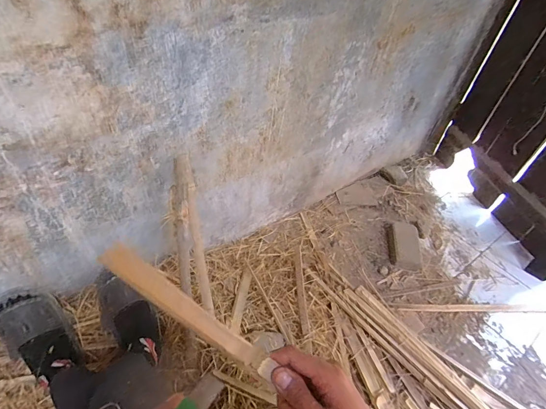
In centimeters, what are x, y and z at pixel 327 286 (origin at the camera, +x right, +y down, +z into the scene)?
(18.5, 28.0, 109.5)

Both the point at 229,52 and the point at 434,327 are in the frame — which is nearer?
the point at 229,52

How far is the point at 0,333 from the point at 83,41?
0.714 m

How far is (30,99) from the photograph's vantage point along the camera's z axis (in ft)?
1.875

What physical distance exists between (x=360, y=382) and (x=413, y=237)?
65.0cm

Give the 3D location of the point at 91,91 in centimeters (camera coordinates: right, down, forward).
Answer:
(-35.8, -22.4, 62.4)

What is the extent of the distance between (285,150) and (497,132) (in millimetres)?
1087

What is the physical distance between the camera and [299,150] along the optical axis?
1.137m

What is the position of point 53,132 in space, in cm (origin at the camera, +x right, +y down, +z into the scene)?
(-43.7, -14.3, 62.8)

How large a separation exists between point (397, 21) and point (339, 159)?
0.524m

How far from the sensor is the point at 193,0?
2.088ft

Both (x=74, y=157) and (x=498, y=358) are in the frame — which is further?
(x=498, y=358)

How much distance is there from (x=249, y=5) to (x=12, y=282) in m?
0.855

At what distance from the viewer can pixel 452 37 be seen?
4.225ft

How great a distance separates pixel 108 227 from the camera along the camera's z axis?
33.33 inches

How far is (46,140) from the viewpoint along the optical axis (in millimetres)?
627

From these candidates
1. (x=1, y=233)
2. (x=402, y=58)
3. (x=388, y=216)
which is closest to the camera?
(x=1, y=233)

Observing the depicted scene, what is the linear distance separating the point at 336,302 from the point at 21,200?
2.974 ft

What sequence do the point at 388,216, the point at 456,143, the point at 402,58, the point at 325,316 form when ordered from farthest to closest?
the point at 456,143, the point at 388,216, the point at 402,58, the point at 325,316

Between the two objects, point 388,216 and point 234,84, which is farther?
point 388,216

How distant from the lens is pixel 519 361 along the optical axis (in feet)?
3.454

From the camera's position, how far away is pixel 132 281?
0.257 metres

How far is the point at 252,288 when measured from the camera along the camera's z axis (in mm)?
1065
